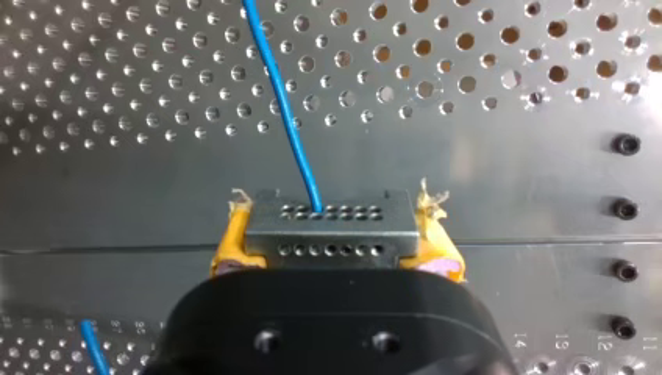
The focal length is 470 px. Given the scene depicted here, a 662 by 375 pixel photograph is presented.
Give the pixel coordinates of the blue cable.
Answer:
(284, 110)

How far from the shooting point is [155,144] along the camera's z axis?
1.008 ft

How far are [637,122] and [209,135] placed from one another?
0.236m

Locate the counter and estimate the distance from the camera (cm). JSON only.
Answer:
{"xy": [500, 180], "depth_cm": 25.4}

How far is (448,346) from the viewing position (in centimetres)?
7.4

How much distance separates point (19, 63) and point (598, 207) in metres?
0.360

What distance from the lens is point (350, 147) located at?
0.901ft

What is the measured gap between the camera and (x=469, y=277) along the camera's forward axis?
10.65 inches

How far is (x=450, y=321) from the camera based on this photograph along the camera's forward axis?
0.258ft

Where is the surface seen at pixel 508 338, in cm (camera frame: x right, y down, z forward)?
(10.1, 7.9, 27.2)

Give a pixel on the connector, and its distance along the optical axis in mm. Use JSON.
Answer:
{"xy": [330, 230], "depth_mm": 114}

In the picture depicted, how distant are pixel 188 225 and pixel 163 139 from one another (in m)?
0.058

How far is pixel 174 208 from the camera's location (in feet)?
1.033

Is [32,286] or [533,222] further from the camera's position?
[32,286]

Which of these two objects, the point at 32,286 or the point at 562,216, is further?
the point at 32,286

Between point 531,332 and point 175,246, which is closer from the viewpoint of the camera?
point 531,332

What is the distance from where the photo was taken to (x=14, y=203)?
0.350 metres

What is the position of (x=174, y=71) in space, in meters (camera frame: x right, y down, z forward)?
(-0.098, -0.080, 0.291)

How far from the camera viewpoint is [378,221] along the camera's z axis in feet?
0.387

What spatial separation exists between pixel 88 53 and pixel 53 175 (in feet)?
0.306
